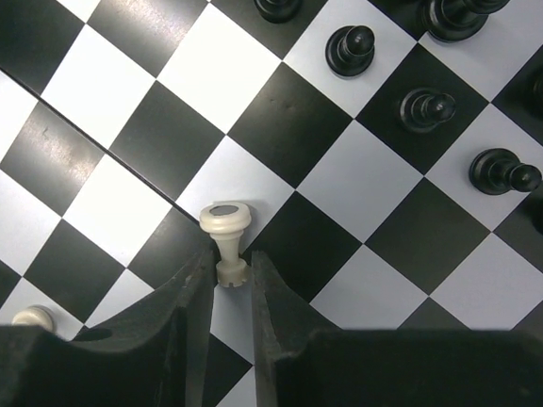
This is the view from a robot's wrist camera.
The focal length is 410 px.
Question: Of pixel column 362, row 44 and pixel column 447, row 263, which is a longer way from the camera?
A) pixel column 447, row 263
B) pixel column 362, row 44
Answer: A)

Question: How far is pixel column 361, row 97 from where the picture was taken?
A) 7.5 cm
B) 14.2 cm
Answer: B)

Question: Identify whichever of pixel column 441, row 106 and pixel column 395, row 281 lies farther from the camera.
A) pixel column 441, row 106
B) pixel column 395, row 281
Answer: B)

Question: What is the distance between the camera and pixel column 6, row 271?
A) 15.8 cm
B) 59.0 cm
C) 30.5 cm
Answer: A)

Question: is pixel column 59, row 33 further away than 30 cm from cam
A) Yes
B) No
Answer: B)

